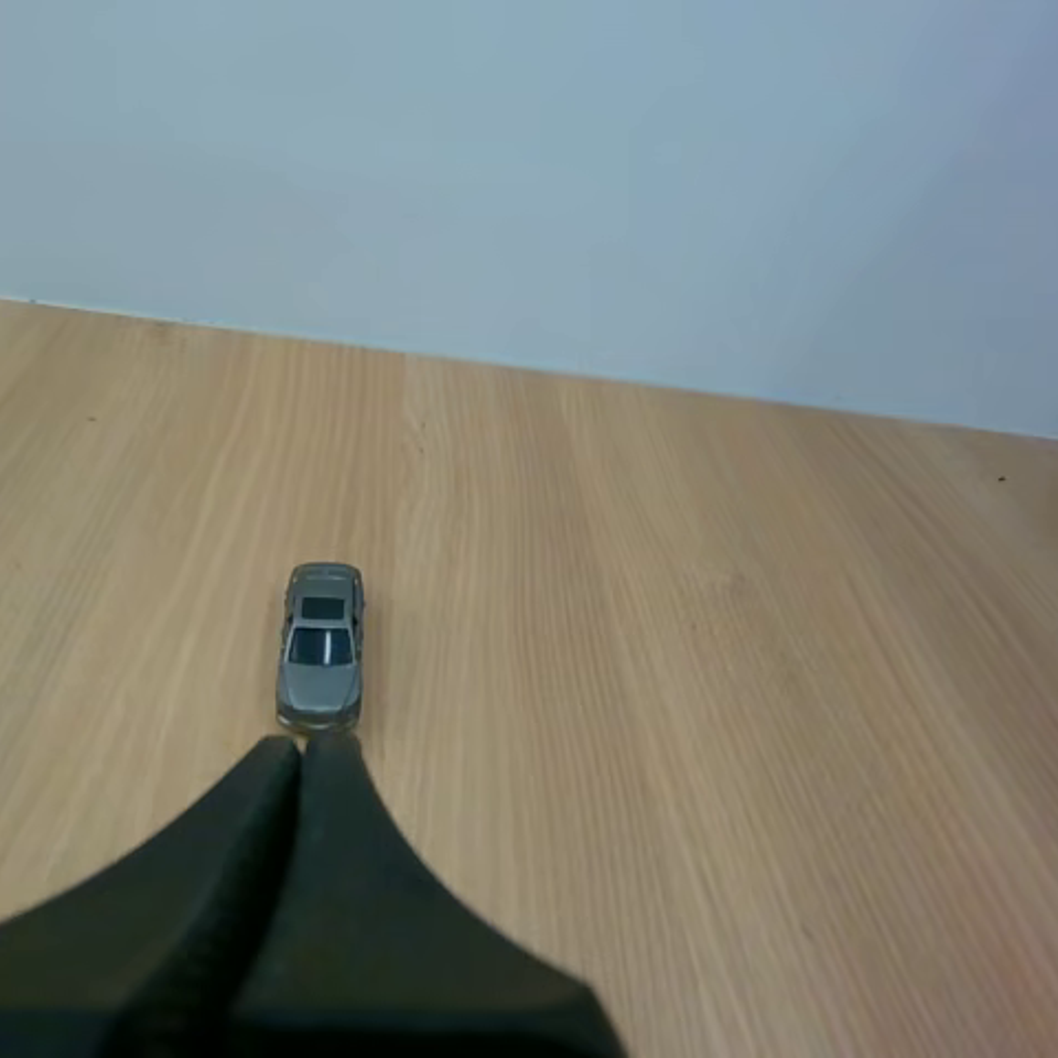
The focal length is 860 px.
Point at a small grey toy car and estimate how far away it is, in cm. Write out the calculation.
Pixel: (322, 627)
Edges: (280, 645), (362, 648)
Span in the image = √((362 − 280)² + (648 − 645)²) = 82 px
Actual span ≈ 2.5 cm
Depth = focal length × actual span ÷ span in the image = 860 × 2.5 ÷ 82 = 26.2 cm
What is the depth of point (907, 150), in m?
0.40
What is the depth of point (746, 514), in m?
0.39
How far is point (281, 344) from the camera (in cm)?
44.1
